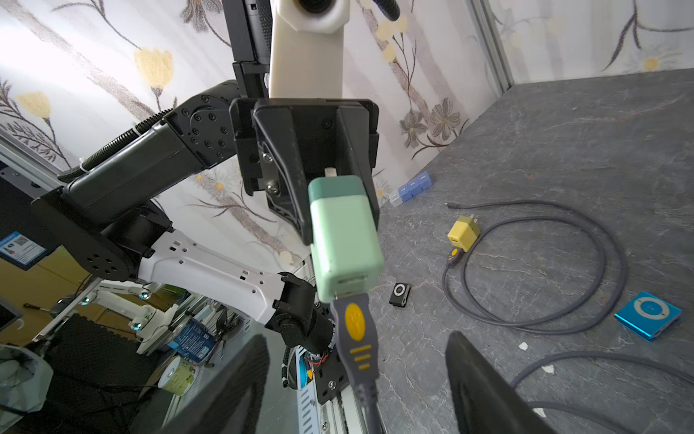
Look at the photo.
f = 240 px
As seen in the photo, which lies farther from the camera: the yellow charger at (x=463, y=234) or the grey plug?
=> the yellow charger
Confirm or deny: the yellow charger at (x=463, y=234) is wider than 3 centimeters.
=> yes
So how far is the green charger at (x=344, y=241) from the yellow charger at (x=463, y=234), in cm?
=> around 36.6 centimeters
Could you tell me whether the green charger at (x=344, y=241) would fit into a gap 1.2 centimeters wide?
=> no
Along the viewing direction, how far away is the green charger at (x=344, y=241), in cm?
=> around 10.2 centimeters
